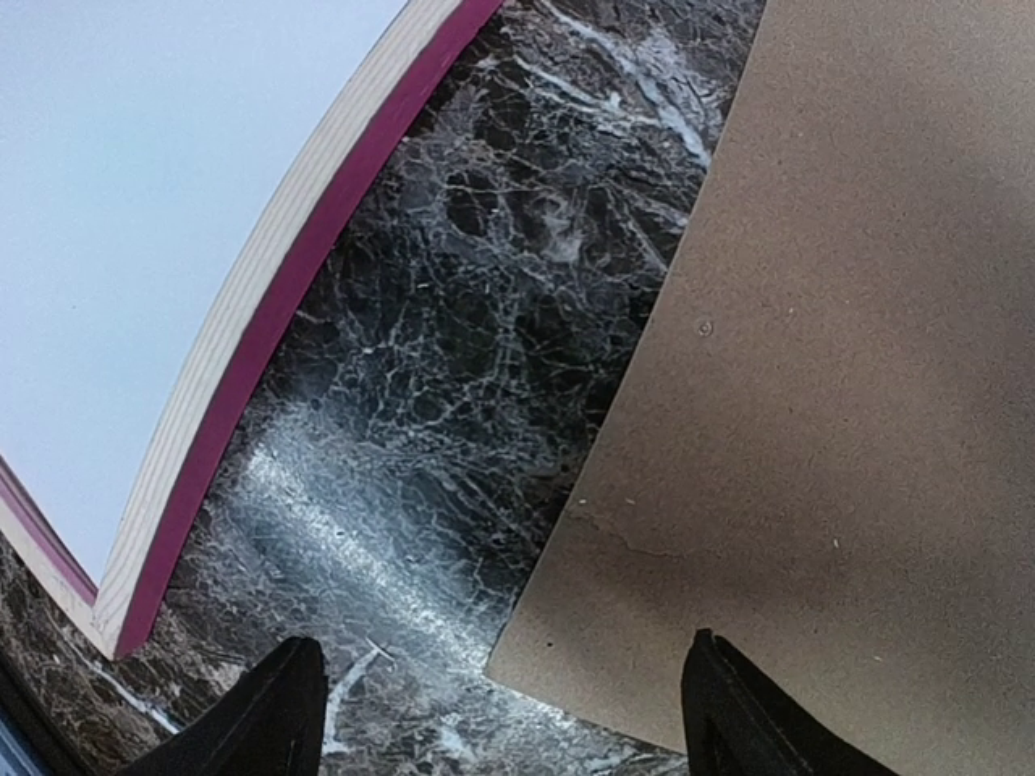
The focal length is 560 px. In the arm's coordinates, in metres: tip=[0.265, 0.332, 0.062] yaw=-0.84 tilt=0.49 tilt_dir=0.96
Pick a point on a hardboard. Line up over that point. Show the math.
Hardboard: at (806, 485)
Spot straight below the gripper: (526, 592)
Gap right in the picture ≈ 0.074 m
Gap up in the picture ≈ 0.027 m
Picture right, in the arm's axes = (cos(yaw), sin(yaw)) = (cos(-0.84), sin(-0.84)) = (0.667, -0.745)
Picture up, in the arm's axes = (-sin(yaw), cos(yaw)) = (0.745, 0.667)
Move = gap right × picture right + gap up × picture up = 0.074 × (0.667, -0.745) + 0.027 × (0.745, 0.667) = (0.069, -0.037) m
Goal = tip + move = (0.265, 0.332) + (0.069, -0.037) = (0.334, 0.295) m
Distance to move = √(0.069² + (-0.037)²) = 0.078 m
Lined up to begin with (within 0.02 m)? 0.078 ≥ 0.02, so no
